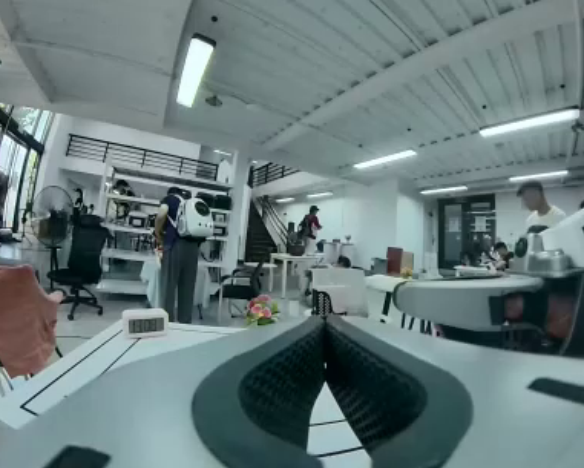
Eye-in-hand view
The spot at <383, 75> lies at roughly 6.5 feet from the camera.
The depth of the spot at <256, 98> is 9.4 feet.
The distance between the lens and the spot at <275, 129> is 12.4 feet.
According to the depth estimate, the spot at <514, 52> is 3.9 feet from the camera.
